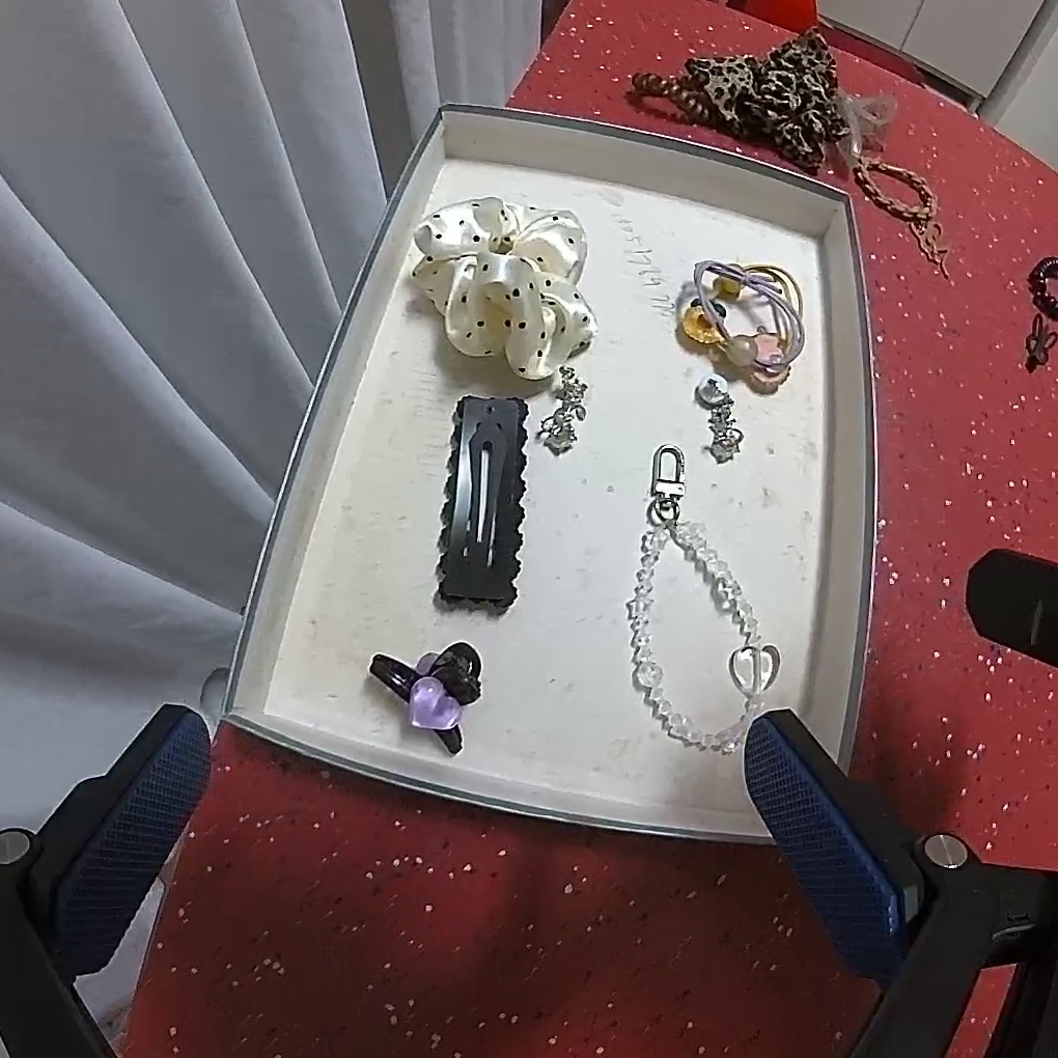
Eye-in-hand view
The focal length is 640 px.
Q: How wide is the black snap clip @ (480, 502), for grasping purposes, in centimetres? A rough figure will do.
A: 3
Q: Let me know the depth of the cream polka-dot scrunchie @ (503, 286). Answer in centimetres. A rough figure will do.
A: 20
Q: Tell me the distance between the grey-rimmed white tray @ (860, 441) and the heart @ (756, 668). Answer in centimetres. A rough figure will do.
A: 10
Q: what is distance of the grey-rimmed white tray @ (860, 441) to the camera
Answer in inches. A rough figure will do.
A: 9
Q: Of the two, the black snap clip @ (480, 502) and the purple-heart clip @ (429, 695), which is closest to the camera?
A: purple-heart clip
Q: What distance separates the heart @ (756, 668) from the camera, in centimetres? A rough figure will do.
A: 22
